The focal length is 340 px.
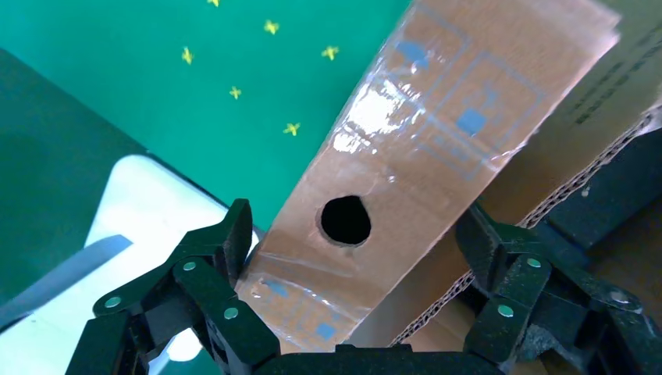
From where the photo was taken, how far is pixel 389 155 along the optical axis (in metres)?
0.11

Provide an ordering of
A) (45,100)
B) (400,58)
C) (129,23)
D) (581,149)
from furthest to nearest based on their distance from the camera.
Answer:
(45,100), (129,23), (581,149), (400,58)

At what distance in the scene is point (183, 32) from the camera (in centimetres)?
33.2

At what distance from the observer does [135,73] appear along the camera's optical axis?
1.179 feet

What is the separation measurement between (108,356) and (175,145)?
34.6cm

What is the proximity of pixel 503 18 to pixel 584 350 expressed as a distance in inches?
3.77

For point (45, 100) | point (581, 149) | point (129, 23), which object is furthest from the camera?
point (45, 100)

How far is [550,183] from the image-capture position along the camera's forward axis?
14.8 centimetres

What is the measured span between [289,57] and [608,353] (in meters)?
0.31

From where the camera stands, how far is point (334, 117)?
33.5cm

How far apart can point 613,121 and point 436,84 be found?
91 millimetres

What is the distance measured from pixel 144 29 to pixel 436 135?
0.35 metres

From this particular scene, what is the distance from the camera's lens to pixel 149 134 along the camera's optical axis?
1.263ft

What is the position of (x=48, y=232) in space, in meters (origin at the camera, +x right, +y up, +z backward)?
(-1.023, -0.147, -1.209)

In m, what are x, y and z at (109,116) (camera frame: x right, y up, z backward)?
(-0.256, 0.085, -0.387)

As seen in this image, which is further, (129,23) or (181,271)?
(129,23)

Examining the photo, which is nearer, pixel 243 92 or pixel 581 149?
pixel 581 149

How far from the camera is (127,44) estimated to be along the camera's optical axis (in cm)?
34.8

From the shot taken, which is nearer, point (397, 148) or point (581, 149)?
point (397, 148)

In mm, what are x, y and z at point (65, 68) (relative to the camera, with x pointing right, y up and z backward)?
(-297, 136, -373)

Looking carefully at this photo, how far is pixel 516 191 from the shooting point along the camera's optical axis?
165mm

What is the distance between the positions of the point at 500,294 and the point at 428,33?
0.241 ft

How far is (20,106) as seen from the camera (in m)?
1.02
